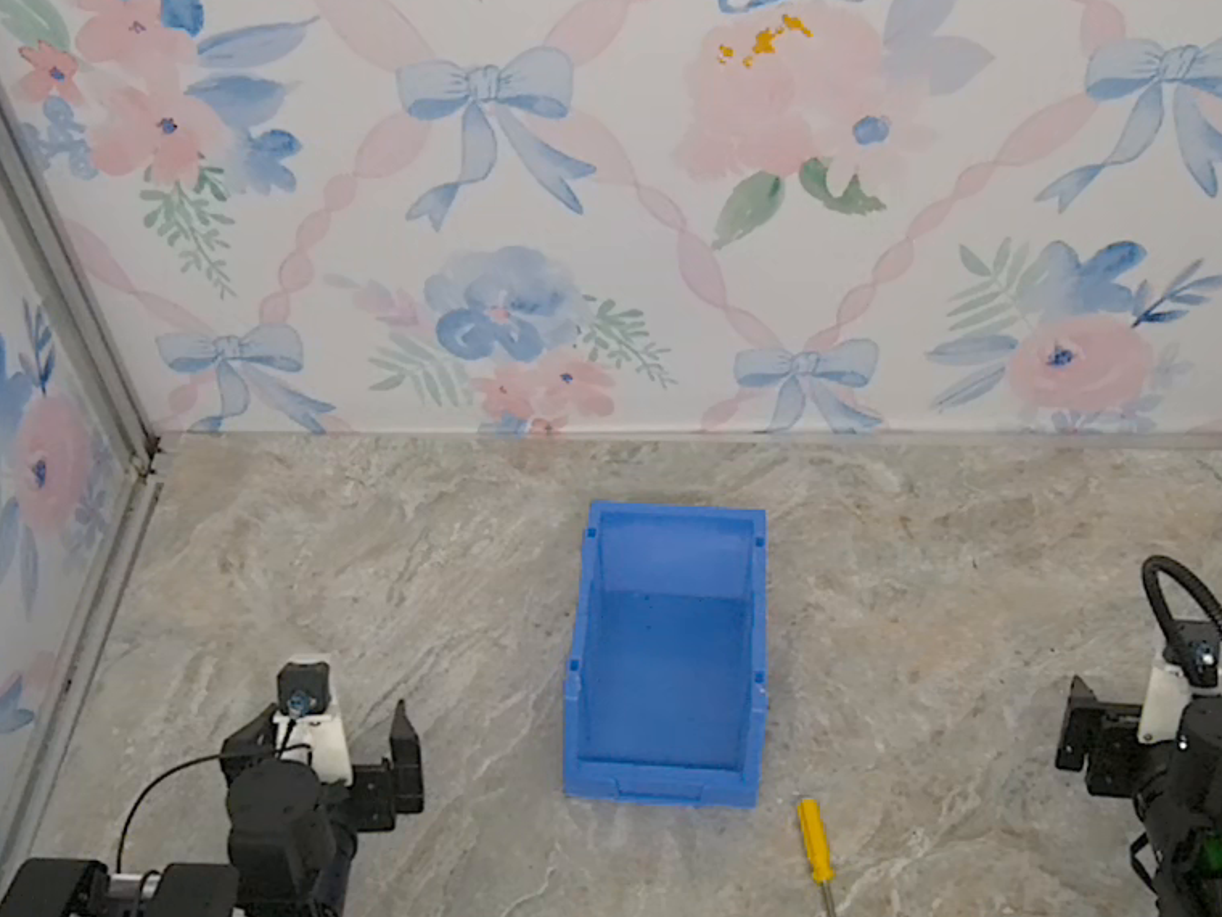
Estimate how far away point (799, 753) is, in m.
1.00
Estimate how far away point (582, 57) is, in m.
0.96
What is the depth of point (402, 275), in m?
1.11
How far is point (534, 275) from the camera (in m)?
1.11
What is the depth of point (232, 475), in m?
1.20
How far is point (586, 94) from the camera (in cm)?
97.8
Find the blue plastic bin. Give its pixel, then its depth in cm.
(671, 653), 107.2 cm
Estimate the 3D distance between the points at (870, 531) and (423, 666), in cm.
44.1
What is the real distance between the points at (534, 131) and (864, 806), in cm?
62.1
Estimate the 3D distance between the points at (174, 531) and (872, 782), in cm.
69.5
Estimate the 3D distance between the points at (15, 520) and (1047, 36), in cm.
95.0
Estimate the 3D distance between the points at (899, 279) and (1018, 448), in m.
0.24
